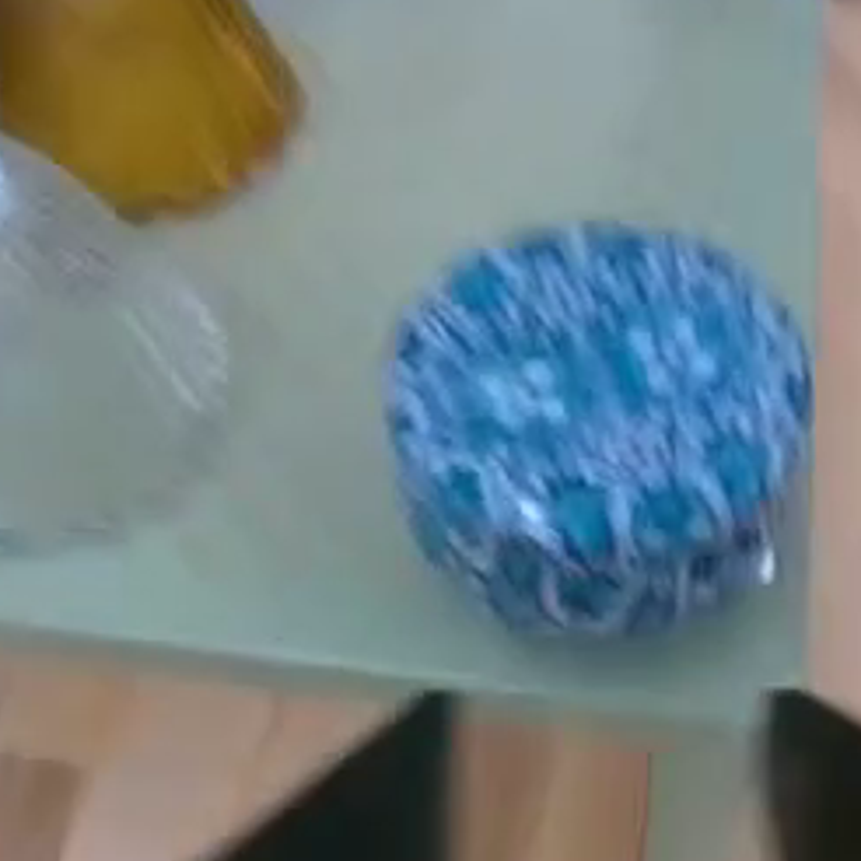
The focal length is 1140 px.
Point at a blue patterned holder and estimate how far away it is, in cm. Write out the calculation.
Position in the image: (603, 355)
Edge pixels: (390, 430), (806, 430)
Apparent size = 806 − 390 = 416 px
True size ≈ 6.5 cm
Depth = focal length × true size ÷ apparent size = 1140 × 6.5 ÷ 416 = 17.8 cm
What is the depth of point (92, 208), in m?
0.229
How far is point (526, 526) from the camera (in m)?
0.166
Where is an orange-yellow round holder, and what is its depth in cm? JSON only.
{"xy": [138, 71], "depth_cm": 23.1}
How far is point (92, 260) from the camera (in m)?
0.228
